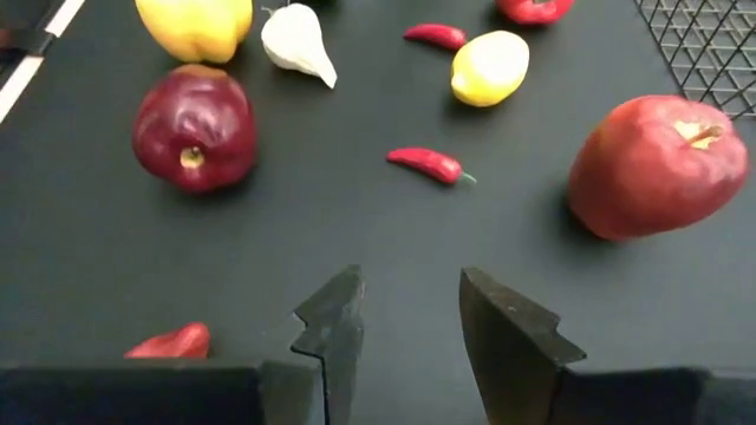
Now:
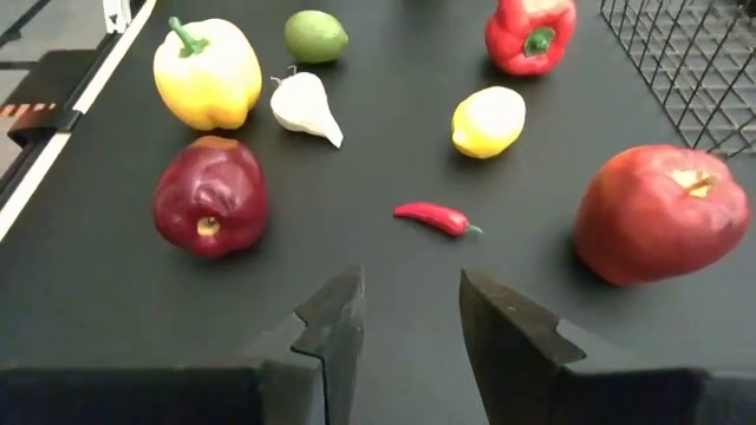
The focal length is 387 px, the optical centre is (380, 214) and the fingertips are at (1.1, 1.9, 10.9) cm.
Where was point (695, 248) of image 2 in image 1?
[691, 201]
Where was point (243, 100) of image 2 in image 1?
[231, 29]
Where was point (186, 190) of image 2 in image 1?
[168, 118]
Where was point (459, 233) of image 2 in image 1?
[453, 181]
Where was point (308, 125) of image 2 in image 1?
[301, 62]
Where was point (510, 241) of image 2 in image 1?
[504, 192]
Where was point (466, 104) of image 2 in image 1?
[467, 48]
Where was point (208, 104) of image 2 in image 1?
[193, 30]
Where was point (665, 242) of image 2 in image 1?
[661, 195]
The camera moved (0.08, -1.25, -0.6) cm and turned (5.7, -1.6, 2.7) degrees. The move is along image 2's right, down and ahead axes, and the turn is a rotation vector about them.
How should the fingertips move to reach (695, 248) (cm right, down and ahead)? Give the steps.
Match in image 1: (691, 201)
Lens distortion: small, but the shift is too small to rely on once the turn is undone
Estimated depth ≈ 18.9 cm
Right of the camera ≈ 15.6 cm
Down from the camera ≈ 1.7 cm
From the fingertips = (right, down, depth) − fingertips = (15.6, 1.7, 18.9) − (1.1, 1.9, 10.9) = (14.5, -0.2, 8.0) cm
Would the fingertips close on that exact spot? no
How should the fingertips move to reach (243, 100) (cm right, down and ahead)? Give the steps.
Match in image 1: (231, 29)
Lens distortion: small, but the shift is too small to rely on once the turn is undone
Estimated depth ≈ 31.6 cm
Right of the camera = (x − centre x) × depth ÷ focal length = (243 − 380) × 31.6 ÷ 387 = -11.2 cm
Down from the camera = (y − centre y) × depth ÷ focal length = (100 − 214) × 31.6 ÷ 387 = -9.3 cm
From the fingertips = (right, down, depth) − fingertips = (-11.2, -9.3, 31.6) − (1.1, 1.9, 10.9) = (-12.3, -11.2, 20.7) cm
Would the fingertips close on that exact spot? no
